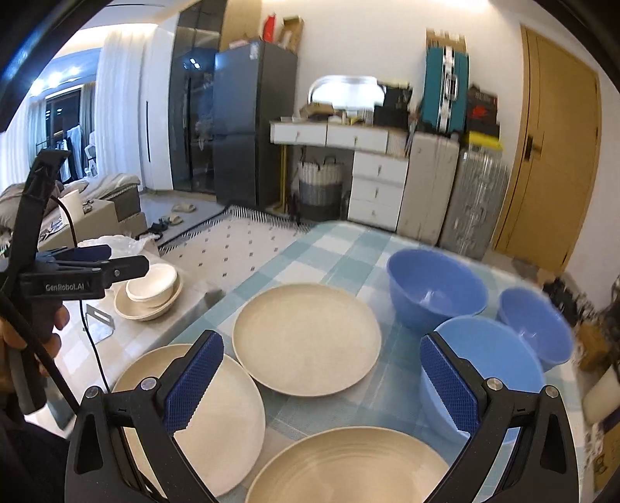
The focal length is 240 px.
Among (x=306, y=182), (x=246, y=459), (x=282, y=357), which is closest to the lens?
(x=246, y=459)

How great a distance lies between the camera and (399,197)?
1.612m

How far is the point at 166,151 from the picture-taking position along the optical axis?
2.324m

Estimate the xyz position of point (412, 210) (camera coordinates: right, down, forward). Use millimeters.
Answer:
(663, -414, 1601)

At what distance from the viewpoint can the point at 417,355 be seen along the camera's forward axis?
0.333 m

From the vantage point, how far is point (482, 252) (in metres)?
1.479

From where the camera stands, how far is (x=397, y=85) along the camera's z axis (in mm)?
1283

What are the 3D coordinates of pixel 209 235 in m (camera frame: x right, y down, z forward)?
(-0.849, -0.250, 1.662)

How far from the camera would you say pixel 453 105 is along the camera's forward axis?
115.5 centimetres

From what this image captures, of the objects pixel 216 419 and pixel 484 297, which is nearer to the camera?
pixel 216 419

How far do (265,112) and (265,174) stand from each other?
1.919 feet

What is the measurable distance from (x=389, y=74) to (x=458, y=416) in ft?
7.700

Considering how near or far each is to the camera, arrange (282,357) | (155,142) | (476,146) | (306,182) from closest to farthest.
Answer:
(282,357) → (476,146) → (306,182) → (155,142)

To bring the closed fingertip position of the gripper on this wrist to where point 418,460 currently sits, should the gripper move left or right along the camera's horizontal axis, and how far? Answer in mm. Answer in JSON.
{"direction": "right", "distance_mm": 104}

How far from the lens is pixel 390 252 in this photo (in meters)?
0.608

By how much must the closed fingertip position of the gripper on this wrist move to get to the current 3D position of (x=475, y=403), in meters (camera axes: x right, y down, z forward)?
(0.050, 0.008, -0.072)

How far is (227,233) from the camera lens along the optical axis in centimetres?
170.1

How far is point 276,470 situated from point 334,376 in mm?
152

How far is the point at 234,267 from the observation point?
1.367 meters

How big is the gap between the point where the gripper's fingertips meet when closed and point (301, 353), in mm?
219

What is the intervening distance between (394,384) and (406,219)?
1.551m

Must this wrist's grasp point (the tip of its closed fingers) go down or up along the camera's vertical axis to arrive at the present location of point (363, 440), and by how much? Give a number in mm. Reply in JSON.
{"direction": "down", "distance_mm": 151}

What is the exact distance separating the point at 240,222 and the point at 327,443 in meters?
1.875

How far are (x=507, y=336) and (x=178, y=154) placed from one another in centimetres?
324.5

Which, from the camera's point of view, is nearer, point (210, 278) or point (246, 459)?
point (246, 459)

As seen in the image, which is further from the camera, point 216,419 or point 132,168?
point 132,168

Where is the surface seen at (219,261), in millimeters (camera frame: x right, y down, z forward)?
(-639, -41, 1405)
